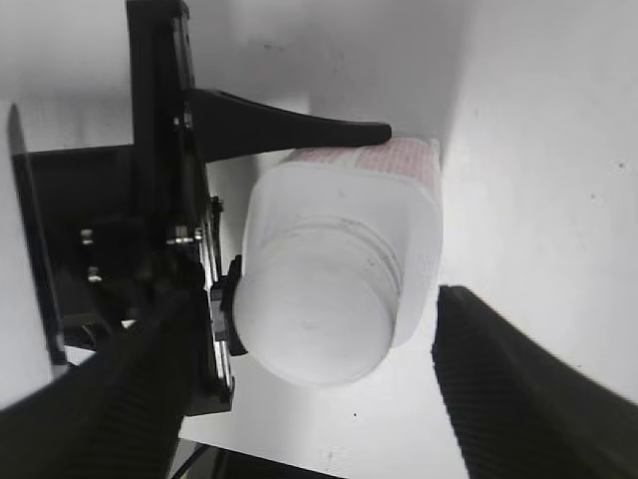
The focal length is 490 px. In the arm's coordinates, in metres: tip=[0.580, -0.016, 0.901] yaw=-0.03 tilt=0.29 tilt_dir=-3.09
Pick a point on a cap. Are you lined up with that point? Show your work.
Cap: pixel (313, 313)
Spot straight below the gripper: (316, 323)
Offset right in the image ~ 0.002 m
Offset up in the image ~ 0.009 m
Image right, in the arm's axes = (cos(yaw), sin(yaw)) = (cos(-0.03), sin(-0.03)) = (1.000, -0.030)
Image up, in the arm's axes = (-sin(yaw), cos(yaw)) = (0.030, 1.000)
Move = offset right * image right + offset up * image up = 0.002 * (1.000, -0.030) + 0.009 * (0.030, 1.000) = (0.002, 0.009) m
Target = tip + move = (0.580, -0.016) + (0.002, 0.009) = (0.582, -0.007) m
Distance to move = sqrt(0.002**2 + 0.009**2) = 0.009 m
Lined up (within 0.02 m)? 0.009 < 0.02, so yes
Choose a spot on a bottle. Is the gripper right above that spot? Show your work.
Bottle: pixel (400, 199)
Spot straight below the gripper: (316, 323)
Offset right in the image ~ 0.015 m
Offset up in the image ~ 0.025 m
Image right, in the arm's axes = (cos(yaw), sin(yaw)) = (cos(-0.03), sin(-0.03)) = (1.000, -0.030)
Image up, in the arm's axes = (-sin(yaw), cos(yaw)) = (0.030, 1.000)
Move = offset right * image right + offset up * image up = 0.015 * (1.000, -0.030) + 0.025 * (0.030, 1.000) = (0.016, 0.025) m
Target = tip + move = (0.580, -0.016) + (0.016, 0.025) = (0.596, 0.009) m
Distance to move = sqrt(0.016**2 + 0.025**2) = 0.030 m
Lined up (within 0.02 m)? 0.030 >= 0.02, so no
